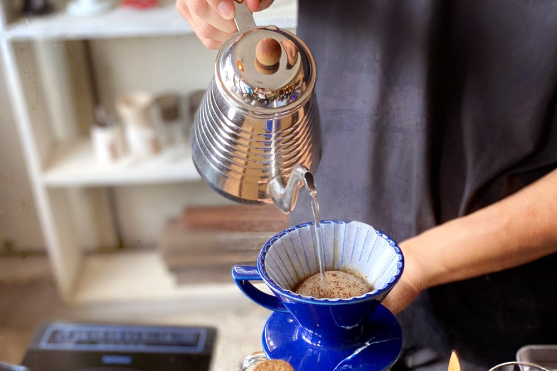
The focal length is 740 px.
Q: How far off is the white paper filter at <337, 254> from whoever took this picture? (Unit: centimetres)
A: 61.1 cm
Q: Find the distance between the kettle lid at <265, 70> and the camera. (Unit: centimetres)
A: 57.4 cm
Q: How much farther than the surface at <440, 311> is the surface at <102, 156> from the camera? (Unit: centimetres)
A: 11.7 cm
